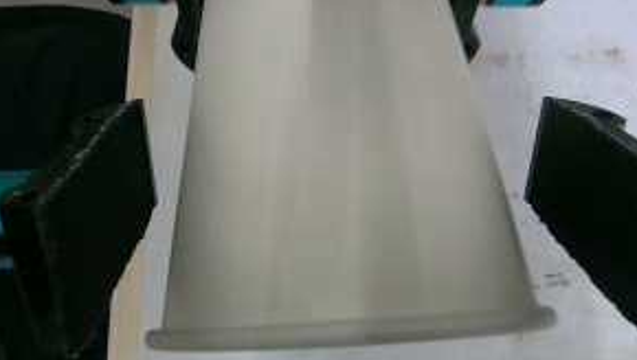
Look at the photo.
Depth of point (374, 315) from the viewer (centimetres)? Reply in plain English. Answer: From the lens, point (374, 315) is about 6.7 cm away.
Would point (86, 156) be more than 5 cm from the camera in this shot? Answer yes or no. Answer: Yes.
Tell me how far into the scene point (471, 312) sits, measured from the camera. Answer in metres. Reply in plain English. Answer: The distance between the lens and point (471, 312) is 0.069 m.
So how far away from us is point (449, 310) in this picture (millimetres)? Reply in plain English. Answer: Point (449, 310) has a depth from the camera of 69 mm.
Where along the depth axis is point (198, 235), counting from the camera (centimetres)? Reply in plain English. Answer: The camera sees point (198, 235) at a depth of 8.0 cm.
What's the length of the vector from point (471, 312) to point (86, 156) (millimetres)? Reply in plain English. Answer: The vector from point (471, 312) to point (86, 156) has a length of 63 mm.
